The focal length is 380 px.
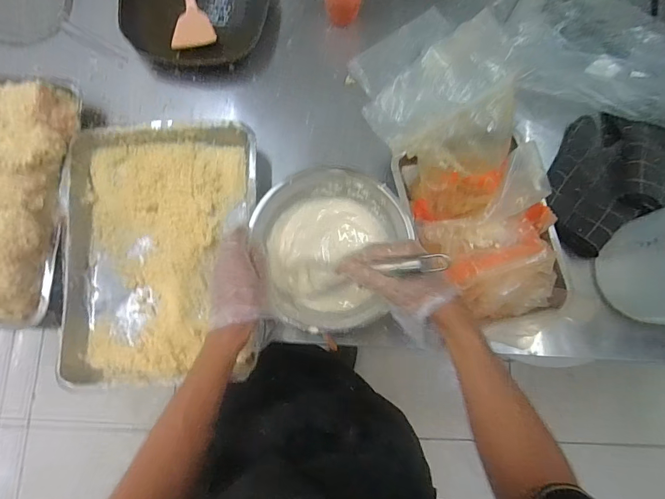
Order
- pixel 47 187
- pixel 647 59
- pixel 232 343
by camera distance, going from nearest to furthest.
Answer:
1. pixel 232 343
2. pixel 47 187
3. pixel 647 59

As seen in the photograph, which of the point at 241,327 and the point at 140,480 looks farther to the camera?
the point at 241,327

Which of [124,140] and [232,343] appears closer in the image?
[232,343]

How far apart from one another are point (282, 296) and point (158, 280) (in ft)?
0.661

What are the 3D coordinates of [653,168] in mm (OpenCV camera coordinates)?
(503, -127, 599)

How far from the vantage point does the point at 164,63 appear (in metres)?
0.670

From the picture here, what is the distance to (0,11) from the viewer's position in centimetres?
68.1

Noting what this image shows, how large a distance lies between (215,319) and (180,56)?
0.483 meters

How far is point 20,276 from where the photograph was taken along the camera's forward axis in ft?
1.716

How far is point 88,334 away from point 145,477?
28.3 centimetres

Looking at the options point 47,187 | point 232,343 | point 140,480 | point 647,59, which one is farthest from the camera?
point 647,59

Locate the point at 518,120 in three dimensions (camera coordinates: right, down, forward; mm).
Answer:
(323, -223, 664)

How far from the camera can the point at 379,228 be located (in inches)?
23.37

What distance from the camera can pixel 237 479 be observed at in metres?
0.376

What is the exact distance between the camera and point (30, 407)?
139.8cm

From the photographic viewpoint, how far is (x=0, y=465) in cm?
139.6

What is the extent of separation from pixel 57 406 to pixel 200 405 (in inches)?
56.12

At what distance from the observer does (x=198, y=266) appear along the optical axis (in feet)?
1.963

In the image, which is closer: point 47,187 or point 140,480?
point 140,480

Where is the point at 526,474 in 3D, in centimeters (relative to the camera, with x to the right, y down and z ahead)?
(19.1, 22.2, 37.7)

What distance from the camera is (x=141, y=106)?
664 millimetres

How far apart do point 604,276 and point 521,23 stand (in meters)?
0.470

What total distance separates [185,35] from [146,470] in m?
0.655
